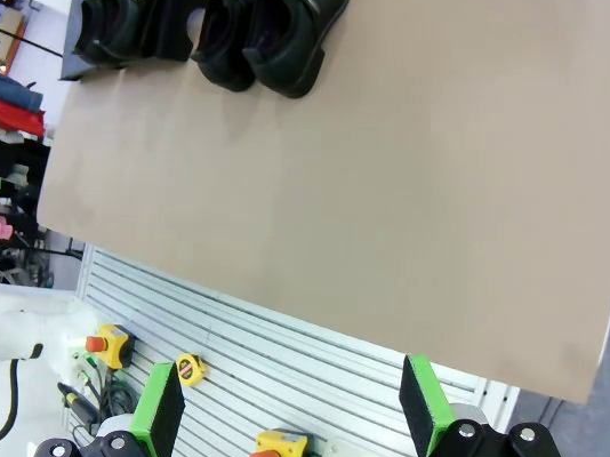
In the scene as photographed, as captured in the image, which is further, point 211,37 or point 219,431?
point 219,431

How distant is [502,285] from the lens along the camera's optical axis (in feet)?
1.247

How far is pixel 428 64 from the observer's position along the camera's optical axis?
0.456 meters

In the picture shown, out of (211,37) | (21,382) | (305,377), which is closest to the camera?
(211,37)

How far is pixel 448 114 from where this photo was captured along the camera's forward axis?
1.433 feet

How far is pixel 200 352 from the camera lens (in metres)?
0.747

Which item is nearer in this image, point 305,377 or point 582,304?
point 582,304

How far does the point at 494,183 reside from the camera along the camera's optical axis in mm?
400

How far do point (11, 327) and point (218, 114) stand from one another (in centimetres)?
64.7

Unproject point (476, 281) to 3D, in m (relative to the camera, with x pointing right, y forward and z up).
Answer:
(0.175, 0.394, -0.052)

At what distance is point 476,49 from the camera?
16.78 inches

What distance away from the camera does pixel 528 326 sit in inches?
14.13

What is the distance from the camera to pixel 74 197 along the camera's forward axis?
83.8cm

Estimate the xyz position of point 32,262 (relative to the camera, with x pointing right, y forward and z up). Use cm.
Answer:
(-219.0, 283.9, -24.7)

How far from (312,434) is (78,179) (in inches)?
28.62

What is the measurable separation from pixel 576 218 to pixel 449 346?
0.603 ft

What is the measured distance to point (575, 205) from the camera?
35.2 centimetres

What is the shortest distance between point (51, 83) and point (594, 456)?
486.5 cm

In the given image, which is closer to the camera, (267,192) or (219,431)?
(267,192)

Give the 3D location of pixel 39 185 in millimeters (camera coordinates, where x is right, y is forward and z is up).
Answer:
(-1272, 1710, 223)

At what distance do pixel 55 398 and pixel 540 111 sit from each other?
7.796 feet

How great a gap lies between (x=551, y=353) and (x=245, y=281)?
1.256 ft

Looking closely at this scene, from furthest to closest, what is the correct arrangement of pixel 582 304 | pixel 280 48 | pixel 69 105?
1. pixel 69 105
2. pixel 280 48
3. pixel 582 304
